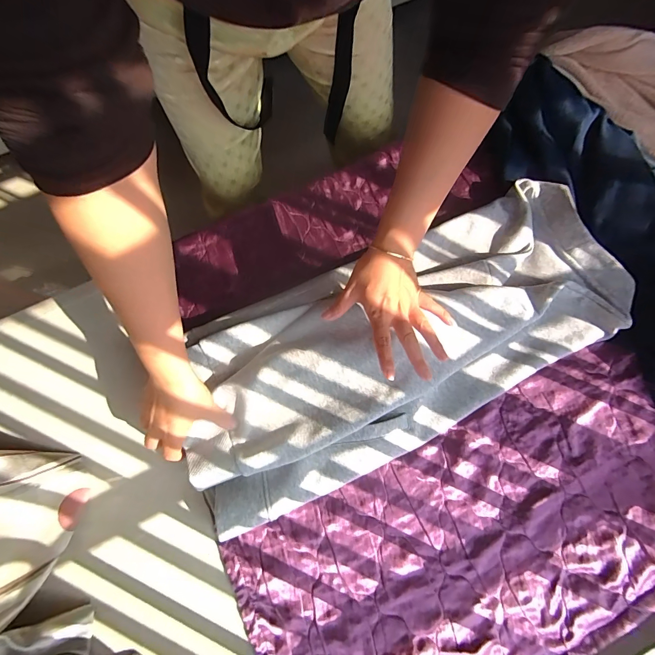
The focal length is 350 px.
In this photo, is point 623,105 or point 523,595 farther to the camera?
point 623,105

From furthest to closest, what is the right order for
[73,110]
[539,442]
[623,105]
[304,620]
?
[623,105] → [539,442] → [304,620] → [73,110]

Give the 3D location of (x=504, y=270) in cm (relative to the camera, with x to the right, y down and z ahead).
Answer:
(26.6, -8.6, 52.7)

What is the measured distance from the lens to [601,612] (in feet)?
1.418

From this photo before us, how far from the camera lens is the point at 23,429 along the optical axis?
1.642ft

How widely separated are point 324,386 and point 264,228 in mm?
282

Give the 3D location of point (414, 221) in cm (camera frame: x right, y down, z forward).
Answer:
(9.3, -11.4, 37.7)

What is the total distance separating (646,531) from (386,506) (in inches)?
13.34

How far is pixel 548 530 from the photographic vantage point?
46.2 cm

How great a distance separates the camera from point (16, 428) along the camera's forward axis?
19.62 inches

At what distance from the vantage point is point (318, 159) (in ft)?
3.420

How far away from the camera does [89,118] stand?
21.6cm

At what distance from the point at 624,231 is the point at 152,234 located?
623 mm

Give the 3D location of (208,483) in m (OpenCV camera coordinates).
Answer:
(-0.148, 0.193, 0.434)

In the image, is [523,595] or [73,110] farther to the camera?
[523,595]

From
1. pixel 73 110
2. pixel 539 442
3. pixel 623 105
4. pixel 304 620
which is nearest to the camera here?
pixel 73 110

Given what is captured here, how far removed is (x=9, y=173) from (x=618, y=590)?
1857 mm

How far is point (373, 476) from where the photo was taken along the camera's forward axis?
1.572 feet

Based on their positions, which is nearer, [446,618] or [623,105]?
[446,618]

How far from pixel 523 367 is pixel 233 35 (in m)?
0.582

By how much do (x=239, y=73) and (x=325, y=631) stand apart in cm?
76.9

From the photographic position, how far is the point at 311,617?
43.5 centimetres

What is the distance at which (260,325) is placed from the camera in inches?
18.96
